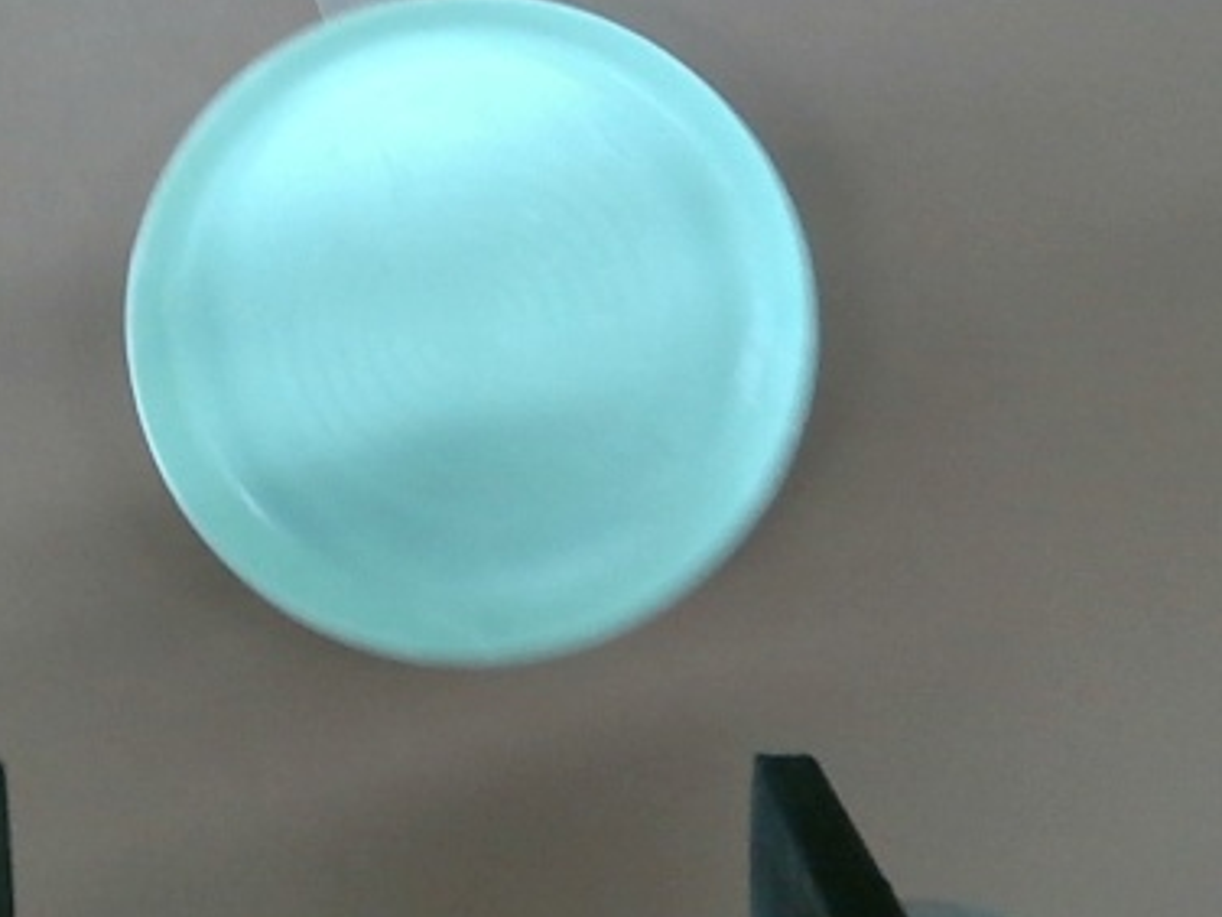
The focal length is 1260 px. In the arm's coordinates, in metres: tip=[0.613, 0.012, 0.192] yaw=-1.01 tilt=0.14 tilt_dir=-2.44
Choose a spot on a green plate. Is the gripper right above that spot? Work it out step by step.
Green plate: pixel (472, 304)
Going straight down, the gripper lands at: (407, 379)
Offset right in the picture: about 0.018 m
Offset up in the picture: about 0.022 m
Picture right, in the arm's axes = (cos(yaw), sin(yaw)) = (cos(-1.01), sin(-1.01)) = (0.532, -0.847)
Picture up, in the arm's axes = (-sin(yaw), cos(yaw)) = (0.847, 0.532)
Move = offset right * picture right + offset up * picture up = 0.018 * (0.532, -0.847) + 0.022 * (0.847, 0.532) = (0.028, -0.004) m
Target = tip + move = (0.613, 0.012) + (0.028, -0.004) = (0.641, 0.008) m
Distance to move = sqrt(0.028^2 + (-0.004)^2) = 0.028 m
Lined up (within 0.02 m)? 0.028 >= 0.02, so no
